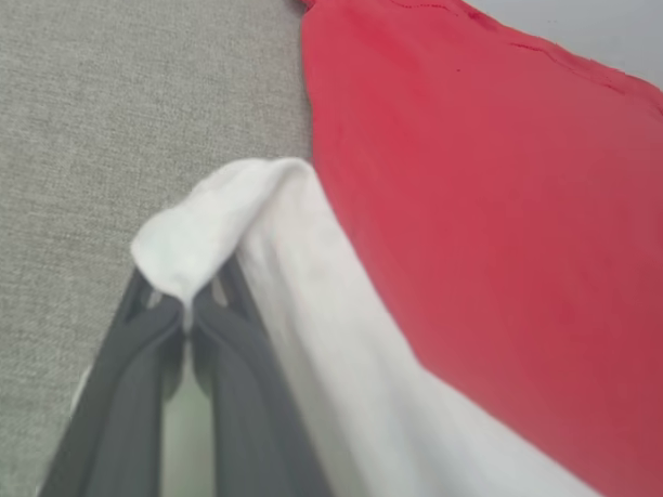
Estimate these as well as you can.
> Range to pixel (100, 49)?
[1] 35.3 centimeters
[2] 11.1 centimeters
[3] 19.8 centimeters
[3] 19.8 centimeters
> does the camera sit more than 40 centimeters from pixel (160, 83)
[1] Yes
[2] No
[2] No
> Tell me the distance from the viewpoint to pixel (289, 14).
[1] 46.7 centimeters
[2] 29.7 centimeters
[2] 29.7 centimeters
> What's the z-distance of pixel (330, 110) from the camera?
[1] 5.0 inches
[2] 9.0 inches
[2] 9.0 inches
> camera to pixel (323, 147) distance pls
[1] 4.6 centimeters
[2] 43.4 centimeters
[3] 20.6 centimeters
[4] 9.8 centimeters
[3] 20.6 centimeters
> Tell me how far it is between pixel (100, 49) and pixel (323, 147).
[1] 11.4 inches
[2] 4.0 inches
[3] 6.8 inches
[2] 4.0 inches
